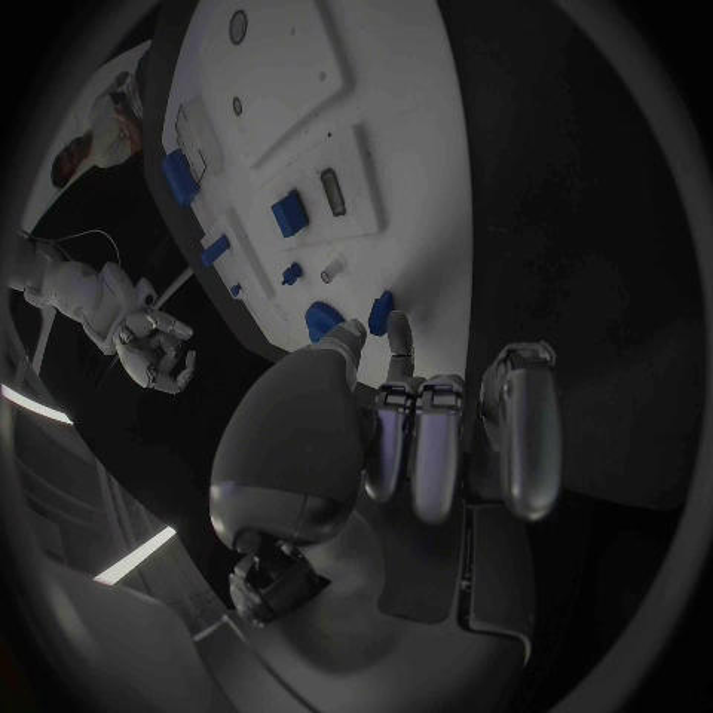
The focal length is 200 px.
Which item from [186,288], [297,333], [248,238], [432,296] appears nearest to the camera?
[432,296]

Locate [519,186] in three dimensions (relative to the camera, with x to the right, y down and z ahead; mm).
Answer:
(75, -65, 64)

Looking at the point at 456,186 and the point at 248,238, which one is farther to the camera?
the point at 248,238

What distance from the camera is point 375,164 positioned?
0.09m

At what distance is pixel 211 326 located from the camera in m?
1.21

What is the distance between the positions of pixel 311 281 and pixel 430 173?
14.3cm

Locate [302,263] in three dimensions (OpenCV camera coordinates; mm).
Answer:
(-56, -74, 185)

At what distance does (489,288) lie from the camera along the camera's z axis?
10.7 cm

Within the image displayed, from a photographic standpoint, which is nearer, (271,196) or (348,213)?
(348,213)

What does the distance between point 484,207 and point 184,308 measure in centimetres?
160.7

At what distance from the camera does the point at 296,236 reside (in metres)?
0.15

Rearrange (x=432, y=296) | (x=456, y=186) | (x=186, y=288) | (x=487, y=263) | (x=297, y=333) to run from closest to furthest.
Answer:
1. (x=456, y=186)
2. (x=487, y=263)
3. (x=432, y=296)
4. (x=297, y=333)
5. (x=186, y=288)

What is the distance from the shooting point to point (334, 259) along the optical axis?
158 millimetres

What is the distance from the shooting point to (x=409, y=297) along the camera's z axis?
5.53 inches

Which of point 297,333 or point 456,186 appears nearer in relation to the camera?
point 456,186

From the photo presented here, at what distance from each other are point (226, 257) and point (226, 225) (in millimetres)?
61

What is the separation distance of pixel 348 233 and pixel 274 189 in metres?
0.07

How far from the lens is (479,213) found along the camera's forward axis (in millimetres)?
84

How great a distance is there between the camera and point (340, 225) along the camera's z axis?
12.1 centimetres

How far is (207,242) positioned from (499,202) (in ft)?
1.20

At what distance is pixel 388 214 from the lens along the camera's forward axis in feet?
0.35

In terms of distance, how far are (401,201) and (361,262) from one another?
5.2 cm

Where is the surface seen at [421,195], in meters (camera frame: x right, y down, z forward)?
(0.032, -0.069, 0.091)
